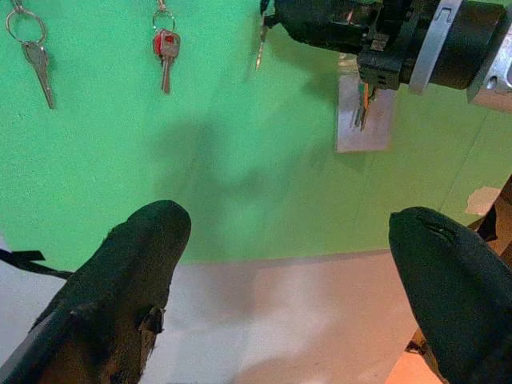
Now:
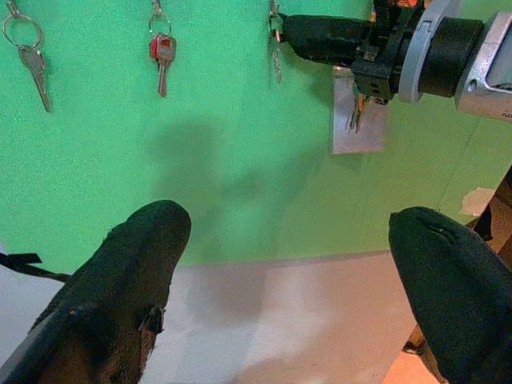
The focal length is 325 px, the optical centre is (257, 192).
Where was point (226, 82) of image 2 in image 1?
[230, 80]
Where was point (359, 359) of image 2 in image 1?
[361, 359]
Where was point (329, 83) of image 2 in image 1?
[333, 81]
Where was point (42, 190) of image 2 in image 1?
[44, 187]
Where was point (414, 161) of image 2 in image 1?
[418, 160]
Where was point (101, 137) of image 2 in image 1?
[104, 134]
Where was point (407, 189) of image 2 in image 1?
[411, 188]
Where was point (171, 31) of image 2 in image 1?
[175, 27]
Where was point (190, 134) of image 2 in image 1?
[193, 132]
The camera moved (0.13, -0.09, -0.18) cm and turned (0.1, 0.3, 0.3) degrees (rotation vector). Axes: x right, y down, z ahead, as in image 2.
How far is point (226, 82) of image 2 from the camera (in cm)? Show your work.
Match in image 1: (230, 80)
Lens distortion: small
Corrected for the turn = (230, 80) rotated by (-0.1, -0.3, -0.3) degrees = (228, 81)
Disparity in x = 228 − 226 = 2 px, too small to triangulate
Depth by eye ≈ 28.2 cm
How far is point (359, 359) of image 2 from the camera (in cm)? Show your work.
Match in image 1: (361, 359)
Lens distortion: small
Corrected for the turn = (361, 359) rotated by (-0.1, -0.3, -0.3) degrees = (360, 359)
Disparity in x = 360 − 359 = 1 px, too small to triangulate
Depth by eye ≈ 67.1 cm
